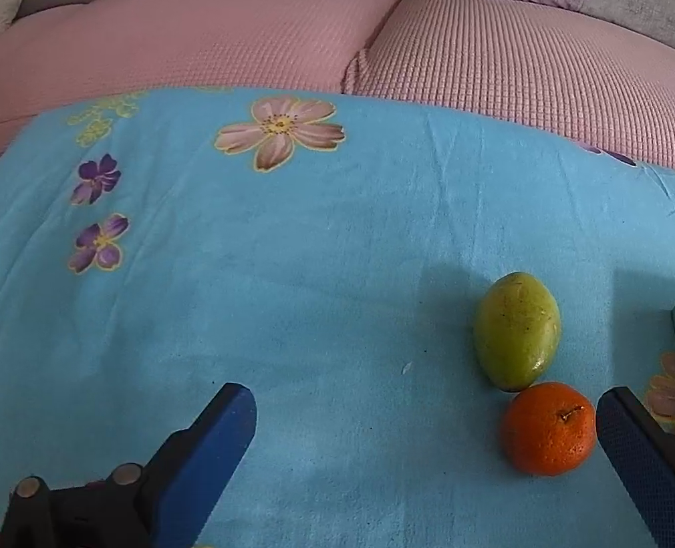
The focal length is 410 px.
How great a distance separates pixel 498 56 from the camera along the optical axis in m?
0.354

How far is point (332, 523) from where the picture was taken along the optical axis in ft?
0.436

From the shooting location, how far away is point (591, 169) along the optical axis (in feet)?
0.795

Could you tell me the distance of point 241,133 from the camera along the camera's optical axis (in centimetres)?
26.5

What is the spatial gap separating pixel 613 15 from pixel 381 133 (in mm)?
531

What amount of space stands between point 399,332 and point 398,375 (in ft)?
0.068

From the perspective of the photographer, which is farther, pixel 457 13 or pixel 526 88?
pixel 457 13

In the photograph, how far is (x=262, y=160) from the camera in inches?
9.78

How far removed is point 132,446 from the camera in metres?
0.149

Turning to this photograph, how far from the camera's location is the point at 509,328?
151 mm

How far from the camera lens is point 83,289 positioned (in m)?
0.195

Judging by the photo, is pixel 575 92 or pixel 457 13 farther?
pixel 457 13

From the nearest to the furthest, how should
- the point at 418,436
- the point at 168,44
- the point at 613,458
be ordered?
the point at 613,458, the point at 418,436, the point at 168,44

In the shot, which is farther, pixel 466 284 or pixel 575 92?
pixel 575 92

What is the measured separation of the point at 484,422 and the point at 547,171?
0.576 ft

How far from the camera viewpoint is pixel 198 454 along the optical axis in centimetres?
8.2

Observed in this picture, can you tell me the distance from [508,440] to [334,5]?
549 millimetres

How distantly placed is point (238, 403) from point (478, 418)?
0.333 feet

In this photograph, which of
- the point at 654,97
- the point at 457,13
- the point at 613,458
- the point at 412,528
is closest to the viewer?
the point at 613,458

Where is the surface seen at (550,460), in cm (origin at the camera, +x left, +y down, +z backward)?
(-7.4, 7.0, -12.4)

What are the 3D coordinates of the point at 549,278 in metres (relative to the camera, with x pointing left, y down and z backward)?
(-0.110, 0.003, -0.193)

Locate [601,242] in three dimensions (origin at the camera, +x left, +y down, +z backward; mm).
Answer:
(-154, -19, -205)

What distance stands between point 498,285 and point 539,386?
48 millimetres
